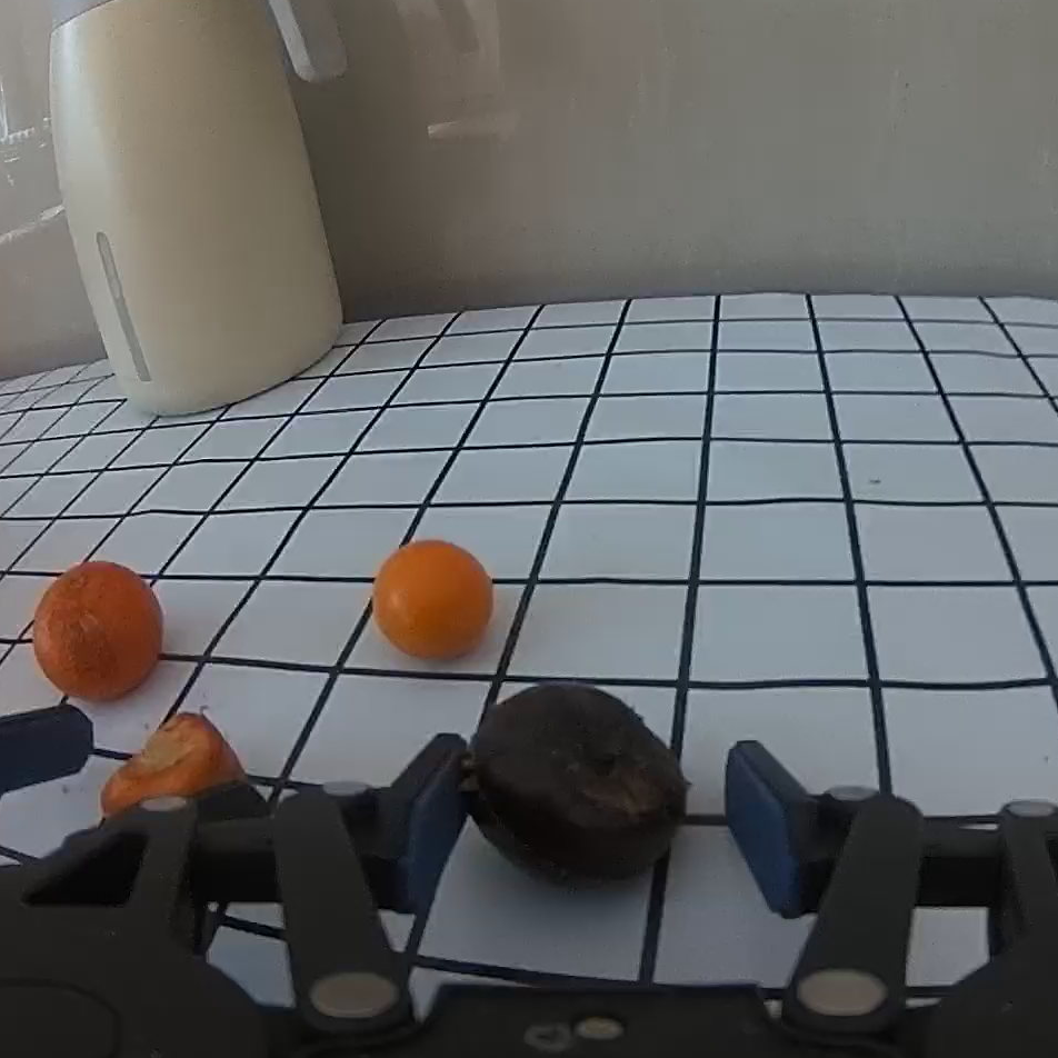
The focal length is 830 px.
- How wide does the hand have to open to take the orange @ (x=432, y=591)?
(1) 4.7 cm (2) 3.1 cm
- (2)
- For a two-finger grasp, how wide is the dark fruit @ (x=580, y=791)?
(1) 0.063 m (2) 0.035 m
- (2)
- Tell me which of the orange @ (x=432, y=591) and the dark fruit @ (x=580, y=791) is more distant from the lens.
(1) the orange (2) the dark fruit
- (1)
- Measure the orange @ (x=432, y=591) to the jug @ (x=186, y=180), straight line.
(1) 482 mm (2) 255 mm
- (2)
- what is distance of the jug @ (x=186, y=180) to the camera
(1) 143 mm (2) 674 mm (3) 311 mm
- (3)
